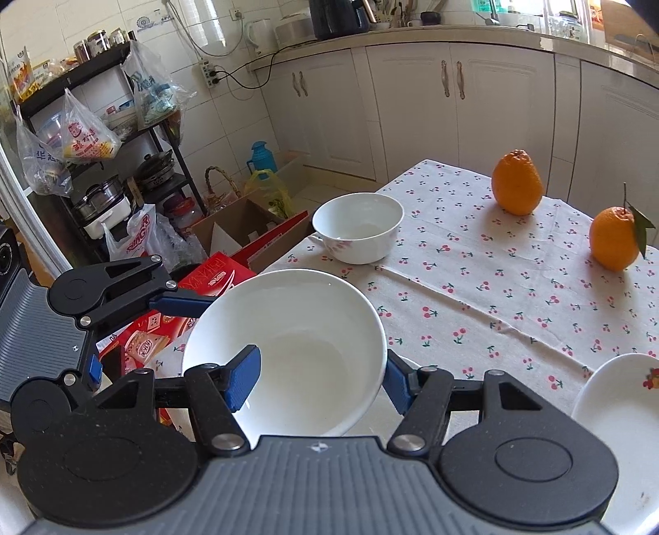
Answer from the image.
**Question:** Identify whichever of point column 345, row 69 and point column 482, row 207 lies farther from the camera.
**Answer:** Point column 345, row 69.

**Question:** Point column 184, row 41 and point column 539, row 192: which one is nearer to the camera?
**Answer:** Point column 539, row 192.

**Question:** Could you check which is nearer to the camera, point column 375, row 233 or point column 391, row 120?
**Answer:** Point column 375, row 233.

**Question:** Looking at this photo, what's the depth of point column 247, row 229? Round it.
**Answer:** 46 in.

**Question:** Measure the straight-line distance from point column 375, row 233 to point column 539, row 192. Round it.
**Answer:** 10 in.

